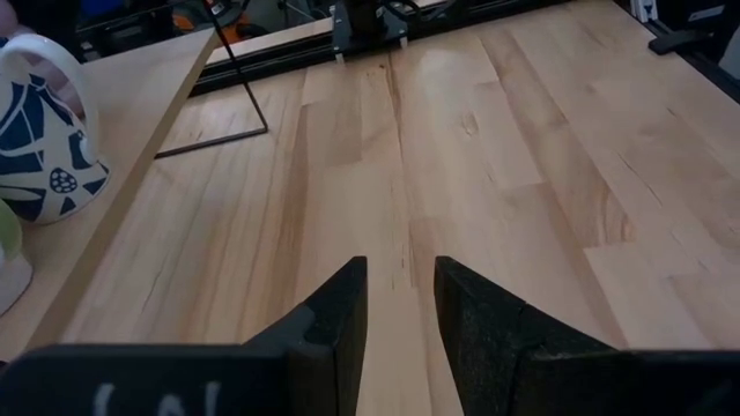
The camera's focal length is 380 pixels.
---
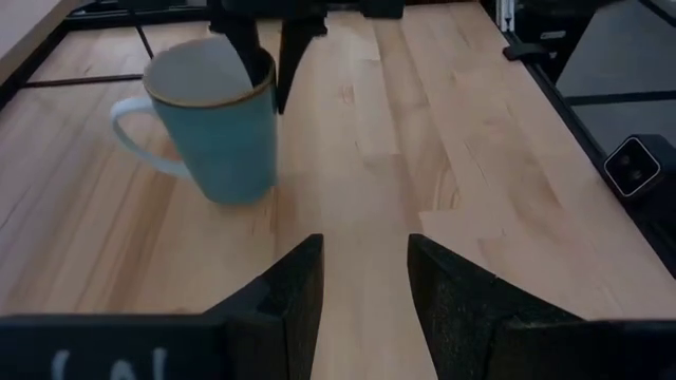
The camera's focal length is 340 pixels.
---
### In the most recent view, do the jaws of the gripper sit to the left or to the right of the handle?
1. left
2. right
2

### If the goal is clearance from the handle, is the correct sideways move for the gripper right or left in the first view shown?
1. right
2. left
1

